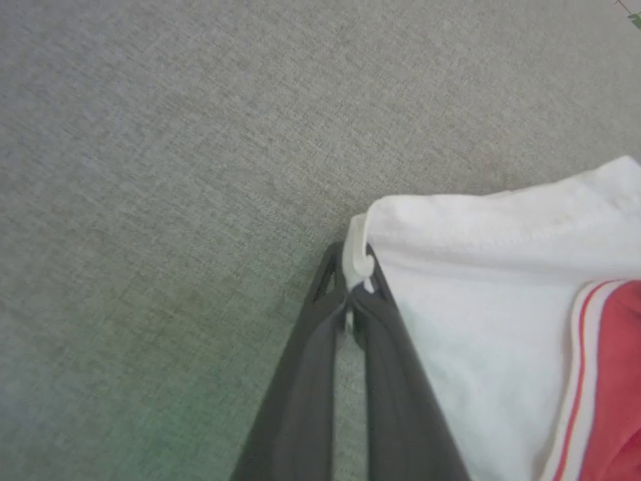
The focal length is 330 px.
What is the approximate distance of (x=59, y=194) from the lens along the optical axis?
9.3 centimetres

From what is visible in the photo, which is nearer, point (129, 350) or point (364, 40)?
point (129, 350)

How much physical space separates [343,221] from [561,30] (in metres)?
0.204

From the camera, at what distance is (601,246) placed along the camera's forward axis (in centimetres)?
12.2

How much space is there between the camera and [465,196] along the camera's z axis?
119mm

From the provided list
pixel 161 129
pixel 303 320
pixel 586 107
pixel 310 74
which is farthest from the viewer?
pixel 586 107

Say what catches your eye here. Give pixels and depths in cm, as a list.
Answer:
- white sleeve (513, 267): 12.3 cm

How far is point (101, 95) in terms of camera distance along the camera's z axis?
10.0 cm

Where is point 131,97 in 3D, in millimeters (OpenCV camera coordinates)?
(-60, -45, 102)

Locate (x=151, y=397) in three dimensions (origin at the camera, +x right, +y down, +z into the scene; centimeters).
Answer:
(-4.7, 4.4, 9.4)

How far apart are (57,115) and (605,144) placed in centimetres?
25.2

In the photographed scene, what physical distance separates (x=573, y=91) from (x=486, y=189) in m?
0.102

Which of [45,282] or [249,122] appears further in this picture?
[249,122]

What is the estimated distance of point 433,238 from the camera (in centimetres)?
11.3

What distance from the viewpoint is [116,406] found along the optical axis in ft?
0.300

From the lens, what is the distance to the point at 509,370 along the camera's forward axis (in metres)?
0.122

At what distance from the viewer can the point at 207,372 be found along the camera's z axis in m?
0.098

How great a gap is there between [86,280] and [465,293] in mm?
124
